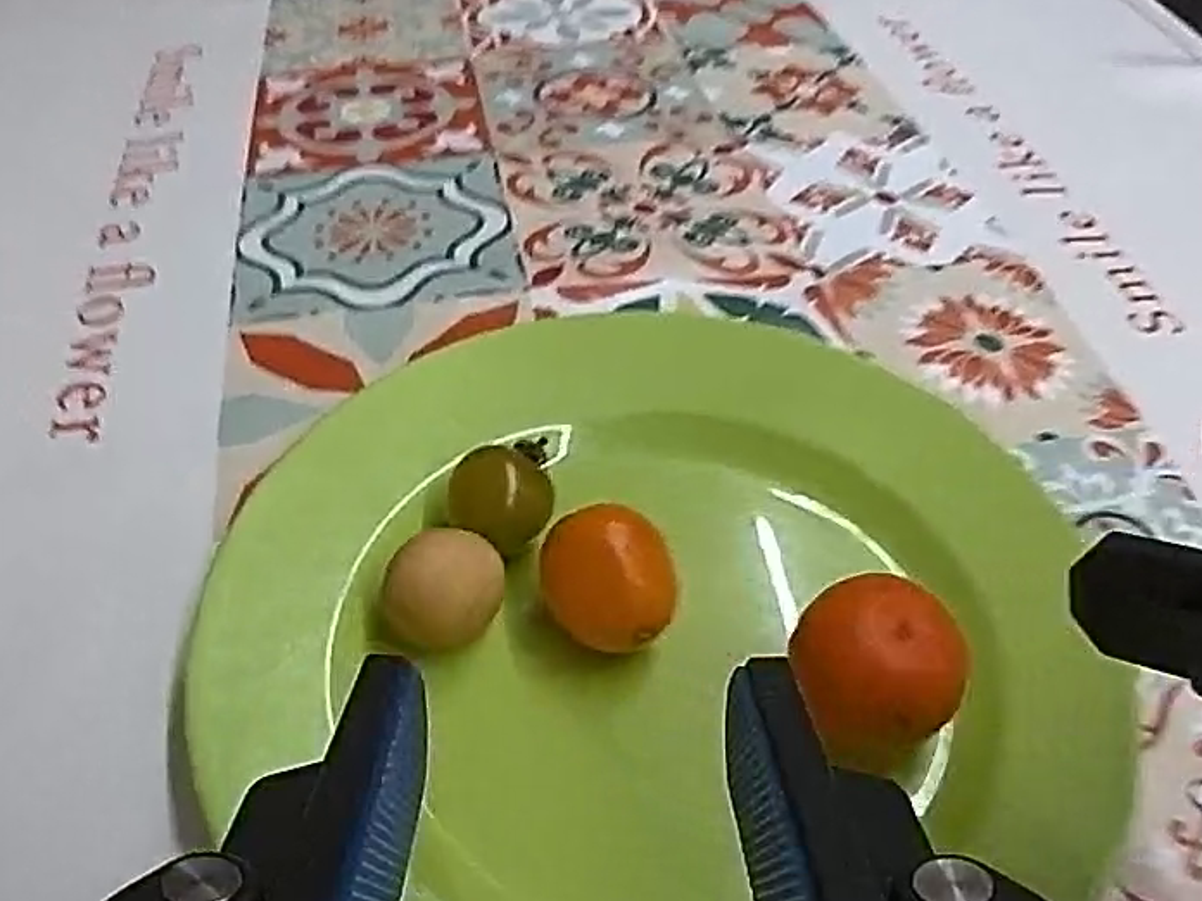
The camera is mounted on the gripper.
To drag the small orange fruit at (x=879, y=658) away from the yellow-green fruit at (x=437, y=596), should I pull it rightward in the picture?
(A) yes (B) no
(A) yes
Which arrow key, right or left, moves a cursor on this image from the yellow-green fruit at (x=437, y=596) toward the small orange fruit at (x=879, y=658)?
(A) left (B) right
(B) right
